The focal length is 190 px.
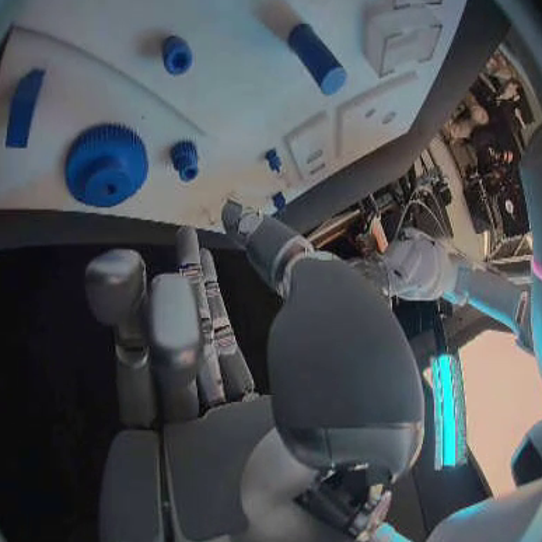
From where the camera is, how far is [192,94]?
0.10 metres

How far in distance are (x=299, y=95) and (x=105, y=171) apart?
151 millimetres

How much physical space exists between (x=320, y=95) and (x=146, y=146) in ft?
0.50

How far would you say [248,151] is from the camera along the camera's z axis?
7.14 inches

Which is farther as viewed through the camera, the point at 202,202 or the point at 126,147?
the point at 202,202

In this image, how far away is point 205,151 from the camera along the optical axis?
15.4 centimetres

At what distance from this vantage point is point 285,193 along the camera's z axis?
0.31m

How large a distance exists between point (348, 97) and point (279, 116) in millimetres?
78

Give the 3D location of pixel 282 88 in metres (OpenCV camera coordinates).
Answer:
(0.010, -0.115, 0.125)

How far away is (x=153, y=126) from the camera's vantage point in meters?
0.10

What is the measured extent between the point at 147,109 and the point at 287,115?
0.12 metres

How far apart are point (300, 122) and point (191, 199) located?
141 millimetres

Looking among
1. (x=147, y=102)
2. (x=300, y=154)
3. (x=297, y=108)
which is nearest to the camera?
(x=147, y=102)

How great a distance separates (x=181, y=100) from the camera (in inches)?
3.85

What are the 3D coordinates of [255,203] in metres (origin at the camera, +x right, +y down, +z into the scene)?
(-0.024, -0.086, 0.297)

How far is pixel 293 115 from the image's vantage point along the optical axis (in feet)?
0.52

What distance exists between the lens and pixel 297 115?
15.9 centimetres

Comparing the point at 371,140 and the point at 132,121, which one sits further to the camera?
the point at 371,140

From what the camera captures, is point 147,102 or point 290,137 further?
point 290,137

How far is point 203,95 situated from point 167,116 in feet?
0.09

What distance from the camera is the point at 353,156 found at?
0.28 meters

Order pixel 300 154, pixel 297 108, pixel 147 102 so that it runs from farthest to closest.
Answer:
pixel 300 154 > pixel 297 108 > pixel 147 102

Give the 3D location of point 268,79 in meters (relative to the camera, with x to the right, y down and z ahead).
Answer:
(0.000, -0.111, 0.112)
